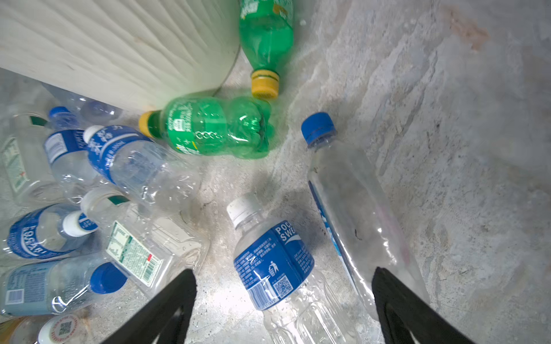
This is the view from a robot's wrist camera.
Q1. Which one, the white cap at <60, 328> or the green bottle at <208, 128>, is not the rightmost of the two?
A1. the white cap

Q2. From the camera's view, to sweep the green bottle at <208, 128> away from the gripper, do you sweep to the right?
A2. no

